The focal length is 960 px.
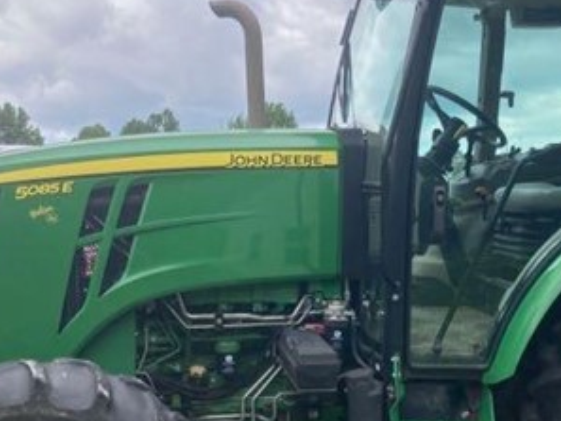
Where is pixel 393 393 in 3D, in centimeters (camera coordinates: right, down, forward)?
(38, 61, 316)

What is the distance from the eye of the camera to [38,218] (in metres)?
3.33

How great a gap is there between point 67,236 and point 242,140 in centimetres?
68

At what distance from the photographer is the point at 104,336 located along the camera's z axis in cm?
335

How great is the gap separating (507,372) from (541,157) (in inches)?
30.4

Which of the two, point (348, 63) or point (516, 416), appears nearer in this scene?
point (516, 416)

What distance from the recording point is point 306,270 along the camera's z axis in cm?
332

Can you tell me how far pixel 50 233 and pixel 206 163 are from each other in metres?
0.58

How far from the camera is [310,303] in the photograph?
134 inches

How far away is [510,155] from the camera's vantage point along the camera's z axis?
3278 mm

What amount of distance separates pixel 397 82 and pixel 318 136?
13.4 inches

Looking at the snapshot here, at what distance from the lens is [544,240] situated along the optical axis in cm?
329

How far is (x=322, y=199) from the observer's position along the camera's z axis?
3.32 meters

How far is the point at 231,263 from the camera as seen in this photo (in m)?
3.30

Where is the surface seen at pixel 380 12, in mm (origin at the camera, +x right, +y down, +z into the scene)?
(368, -720, 3585)

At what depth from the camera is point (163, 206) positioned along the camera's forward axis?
331cm

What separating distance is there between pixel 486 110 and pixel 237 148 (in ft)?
2.81

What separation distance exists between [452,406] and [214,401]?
845 millimetres

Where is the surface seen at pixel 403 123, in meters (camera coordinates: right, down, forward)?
(0.40, -0.28, 3.14)
